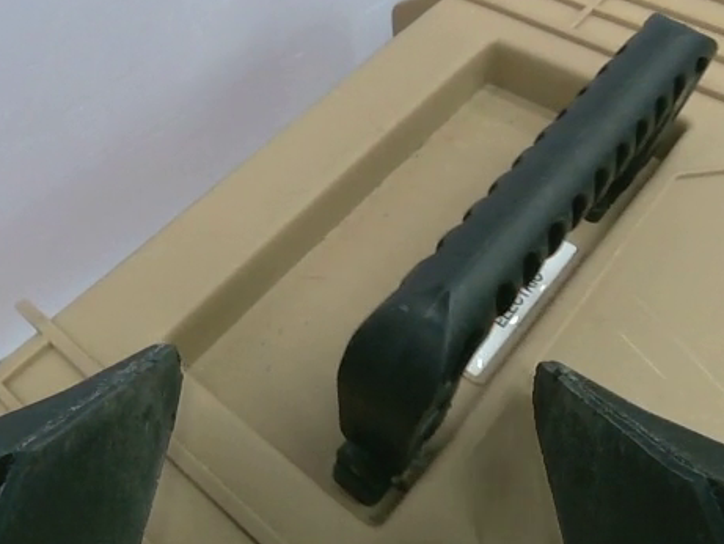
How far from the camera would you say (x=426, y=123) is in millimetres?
229

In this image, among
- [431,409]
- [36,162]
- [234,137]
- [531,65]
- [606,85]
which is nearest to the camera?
[431,409]

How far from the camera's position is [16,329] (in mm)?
407

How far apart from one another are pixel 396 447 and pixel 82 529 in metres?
0.063

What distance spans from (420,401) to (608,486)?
0.118ft

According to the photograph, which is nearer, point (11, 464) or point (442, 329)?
point (11, 464)

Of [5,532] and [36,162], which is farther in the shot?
[36,162]

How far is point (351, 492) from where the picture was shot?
15.1 cm

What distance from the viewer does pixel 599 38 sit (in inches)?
9.15

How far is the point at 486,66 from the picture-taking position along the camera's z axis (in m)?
0.242

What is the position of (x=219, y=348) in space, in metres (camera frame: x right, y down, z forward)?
(-0.044, 0.023, 0.188)

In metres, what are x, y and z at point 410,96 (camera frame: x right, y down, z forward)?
(0.018, -0.063, 0.225)

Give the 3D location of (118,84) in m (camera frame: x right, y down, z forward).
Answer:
(-0.143, -0.110, 0.360)

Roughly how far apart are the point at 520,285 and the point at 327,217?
9.5 cm

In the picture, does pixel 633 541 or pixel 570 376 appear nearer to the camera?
pixel 633 541

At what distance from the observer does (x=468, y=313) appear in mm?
117

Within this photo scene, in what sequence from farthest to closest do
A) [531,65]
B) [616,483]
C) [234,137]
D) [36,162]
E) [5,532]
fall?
[234,137]
[36,162]
[531,65]
[616,483]
[5,532]

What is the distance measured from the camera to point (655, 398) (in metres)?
0.156

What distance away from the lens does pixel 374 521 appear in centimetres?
14.7

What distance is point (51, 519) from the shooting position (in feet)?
0.289

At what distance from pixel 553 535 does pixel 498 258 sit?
0.066 metres

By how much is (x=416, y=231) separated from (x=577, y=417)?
0.103 metres
